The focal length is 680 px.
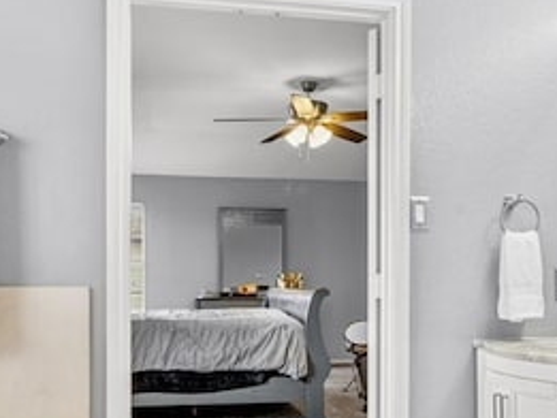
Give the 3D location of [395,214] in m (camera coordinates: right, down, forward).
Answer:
(0.39, 0.03, 2.30)

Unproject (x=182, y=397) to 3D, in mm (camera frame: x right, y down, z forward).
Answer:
(-669, 1316, 4579)

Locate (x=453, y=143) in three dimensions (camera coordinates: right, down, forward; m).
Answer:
(0.60, -0.21, 2.40)

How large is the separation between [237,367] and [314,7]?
2.85 meters

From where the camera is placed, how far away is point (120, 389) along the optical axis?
6.69ft

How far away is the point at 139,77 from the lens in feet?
14.5

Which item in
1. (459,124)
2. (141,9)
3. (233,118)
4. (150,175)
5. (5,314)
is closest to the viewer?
(5,314)

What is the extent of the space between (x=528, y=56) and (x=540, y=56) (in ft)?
0.17

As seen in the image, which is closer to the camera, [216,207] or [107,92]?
[107,92]

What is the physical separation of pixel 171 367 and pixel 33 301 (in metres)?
2.56

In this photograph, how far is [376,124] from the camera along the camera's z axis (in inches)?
98.2

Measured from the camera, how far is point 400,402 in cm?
223

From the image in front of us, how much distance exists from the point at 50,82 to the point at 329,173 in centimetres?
593

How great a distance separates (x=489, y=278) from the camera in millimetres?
2375

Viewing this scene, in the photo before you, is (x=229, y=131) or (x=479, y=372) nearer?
(x=479, y=372)

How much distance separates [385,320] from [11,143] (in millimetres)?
1331

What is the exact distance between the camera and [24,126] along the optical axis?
209cm

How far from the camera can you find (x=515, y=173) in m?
2.44

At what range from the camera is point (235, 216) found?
318 inches

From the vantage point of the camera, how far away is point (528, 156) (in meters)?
2.46

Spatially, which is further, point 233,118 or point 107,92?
point 233,118

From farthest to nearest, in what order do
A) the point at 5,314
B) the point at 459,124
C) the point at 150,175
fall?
the point at 150,175, the point at 459,124, the point at 5,314

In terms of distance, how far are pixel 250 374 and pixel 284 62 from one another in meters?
2.05
